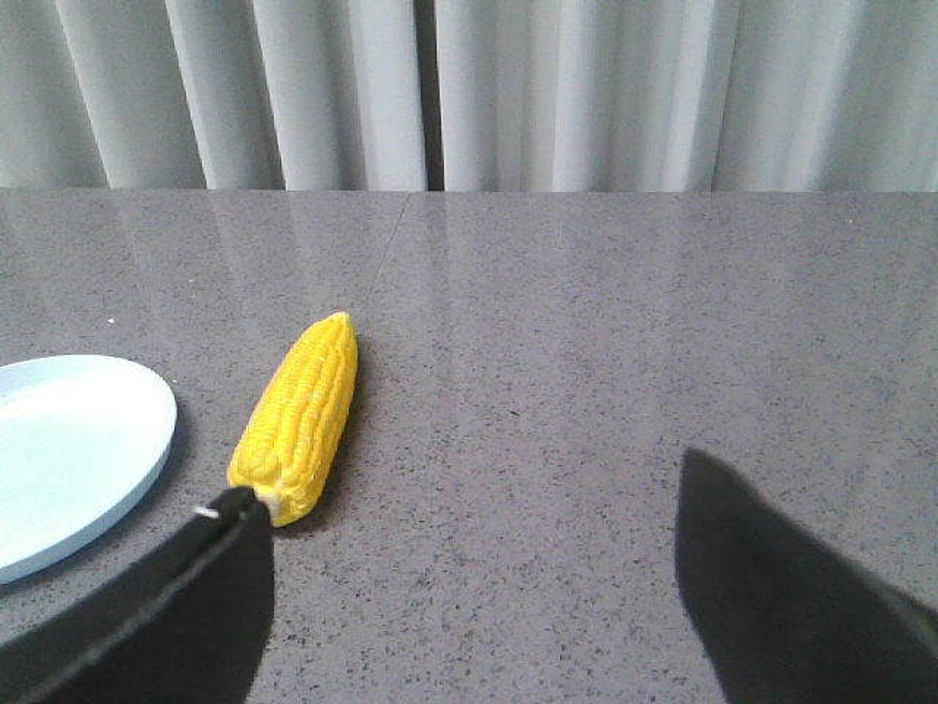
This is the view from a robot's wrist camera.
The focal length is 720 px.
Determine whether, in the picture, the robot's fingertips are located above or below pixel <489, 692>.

Above

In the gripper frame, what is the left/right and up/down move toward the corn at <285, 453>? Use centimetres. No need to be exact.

left 9 / down 11

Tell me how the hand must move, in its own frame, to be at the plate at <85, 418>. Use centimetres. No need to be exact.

left 24 / down 14 / forward 30

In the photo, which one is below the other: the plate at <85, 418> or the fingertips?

The fingertips

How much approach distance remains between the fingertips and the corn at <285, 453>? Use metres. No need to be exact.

0.22

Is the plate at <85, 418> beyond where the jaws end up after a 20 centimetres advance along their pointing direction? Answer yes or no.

Yes

